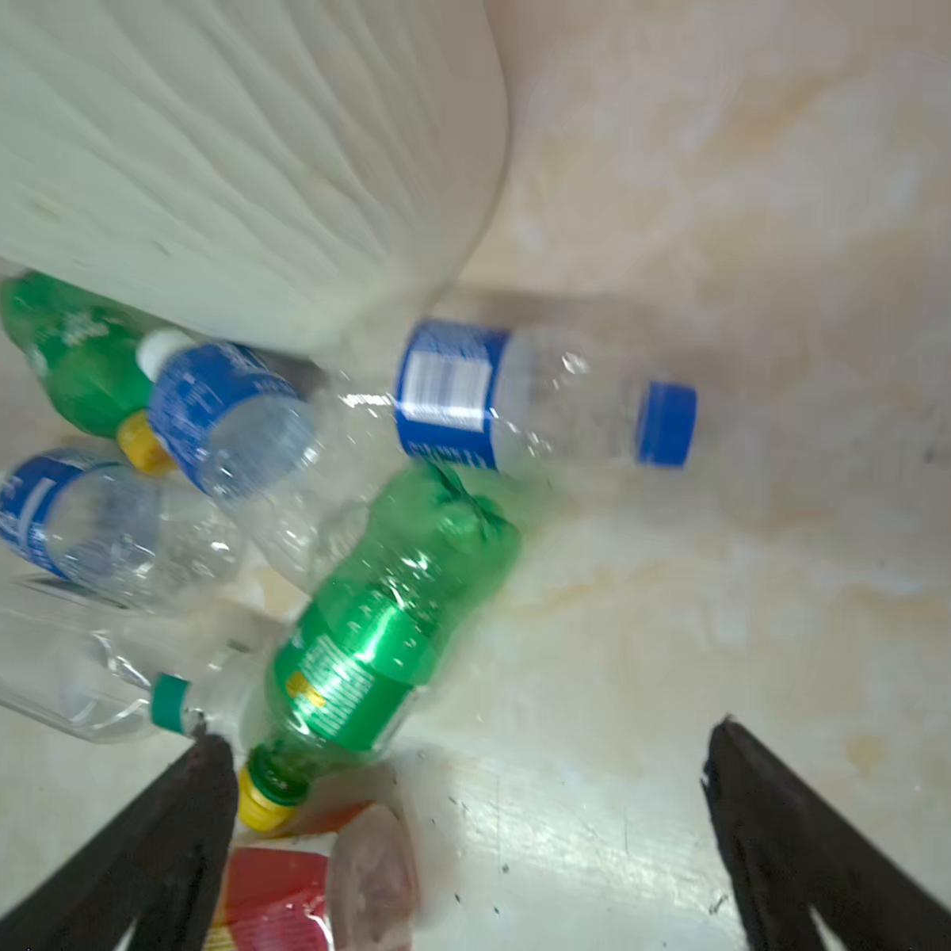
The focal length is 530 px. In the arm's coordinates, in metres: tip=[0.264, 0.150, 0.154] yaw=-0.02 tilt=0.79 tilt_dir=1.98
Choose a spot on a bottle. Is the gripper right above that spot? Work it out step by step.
Bottle: at (124, 532)
Spot straight below the gripper: (593, 657)
Gap right in the picture ≈ -0.209 m
Gap up in the picture ≈ 0.052 m
Picture right, in the arm's axes = (cos(yaw), sin(yaw)) = (cos(-0.02), sin(-0.02)) = (1.000, -0.020)
Picture up, in the arm's axes = (-sin(yaw), cos(yaw)) = (0.020, 1.000)
Move = gap right · picture right + gap up · picture up = -0.209 · (1.000, -0.020) + 0.052 · (0.020, 1.000) = (-0.208, 0.056) m
Target = tip + move = (0.264, 0.150) + (-0.208, 0.056) = (0.056, 0.206) m
Distance to move = √((-0.208)² + 0.056²) = 0.215 m
Lined up (within 0.02 m)? 0.215 ≥ 0.02, so no
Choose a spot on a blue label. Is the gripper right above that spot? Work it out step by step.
Blue label: at (452, 361)
Spot straight below the gripper: (593, 657)
Gap right in the picture ≈ -0.038 m
Gap up in the picture ≈ 0.106 m
Picture right, in the arm's axes = (cos(yaw), sin(yaw)) = (cos(-0.02), sin(-0.02)) = (1.000, -0.020)
Picture up, in the arm's axes = (-sin(yaw), cos(yaw)) = (0.020, 1.000)
Move = gap right · picture right + gap up · picture up = -0.038 · (1.000, -0.020) + 0.106 · (0.020, 1.000) = (-0.036, 0.107) m
Target = tip + move = (0.264, 0.150) + (-0.036, 0.107) = (0.228, 0.257) m
Distance to move = √((-0.036)² + 0.107²) = 0.113 m
Lined up (within 0.02 m)? 0.113 ≥ 0.02, so no
